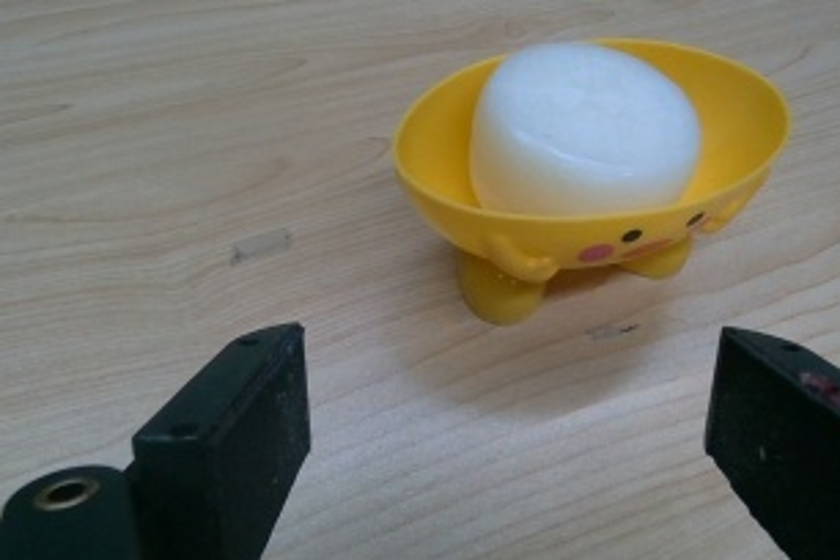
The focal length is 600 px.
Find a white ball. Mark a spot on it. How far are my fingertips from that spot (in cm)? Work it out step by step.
Where the fingertips would meet: at (501, 369), depth ≈ 11.4 cm
White ball: at (586, 141), depth ≈ 15.8 cm
Forward = object depth - fingertip depth = 15.8 - 11.4 = 4.4 cm
Right of the fingertips ≈ 2.6 cm
Down from the fingertips ≈ -5.8 cm
Straight-line distance = √(forward² + right² + down²) = √(4.4² + 2.6² + (-5.8)²) = 7.7 cm
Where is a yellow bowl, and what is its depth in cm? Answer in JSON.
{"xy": [517, 248], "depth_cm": 16.2}
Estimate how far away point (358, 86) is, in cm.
26.3
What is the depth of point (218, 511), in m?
0.068
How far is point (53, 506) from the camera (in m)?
0.062
